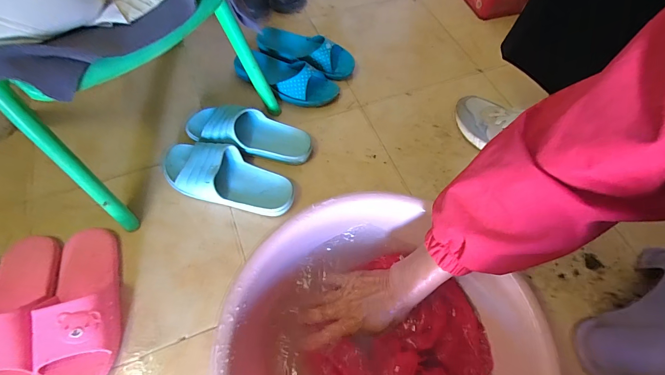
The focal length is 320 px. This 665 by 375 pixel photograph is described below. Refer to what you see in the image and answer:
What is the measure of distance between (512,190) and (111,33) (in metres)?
0.46

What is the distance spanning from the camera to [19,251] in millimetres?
477

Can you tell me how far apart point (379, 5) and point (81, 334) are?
87.9cm

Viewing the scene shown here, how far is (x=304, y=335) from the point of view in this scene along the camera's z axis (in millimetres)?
420

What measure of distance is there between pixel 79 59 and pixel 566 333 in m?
0.72

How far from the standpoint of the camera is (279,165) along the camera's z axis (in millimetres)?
584

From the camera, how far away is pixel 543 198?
26.1 cm

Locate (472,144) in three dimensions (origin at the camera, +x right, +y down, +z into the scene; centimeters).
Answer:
(26.9, -8.3, 62.1)

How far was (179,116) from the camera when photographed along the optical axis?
62.7cm

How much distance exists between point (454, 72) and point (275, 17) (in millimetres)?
445

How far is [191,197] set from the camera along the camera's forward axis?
0.55 metres

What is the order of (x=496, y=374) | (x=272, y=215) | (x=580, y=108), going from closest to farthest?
(x=580, y=108) < (x=496, y=374) < (x=272, y=215)

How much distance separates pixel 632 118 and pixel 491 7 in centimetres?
73.1

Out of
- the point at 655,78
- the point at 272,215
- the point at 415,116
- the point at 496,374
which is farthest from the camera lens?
the point at 415,116

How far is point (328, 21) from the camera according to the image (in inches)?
30.98

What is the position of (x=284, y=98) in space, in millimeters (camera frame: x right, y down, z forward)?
(-95, -178, 647)

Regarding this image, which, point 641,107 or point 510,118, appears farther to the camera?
point 510,118

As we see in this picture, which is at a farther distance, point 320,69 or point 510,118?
point 320,69

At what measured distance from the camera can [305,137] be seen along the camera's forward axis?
589 millimetres

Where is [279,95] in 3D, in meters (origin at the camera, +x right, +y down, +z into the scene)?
(-0.106, -0.184, 0.649)

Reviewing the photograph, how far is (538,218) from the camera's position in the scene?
0.27 metres

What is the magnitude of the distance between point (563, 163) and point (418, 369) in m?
0.28

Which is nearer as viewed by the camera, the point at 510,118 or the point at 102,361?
the point at 102,361
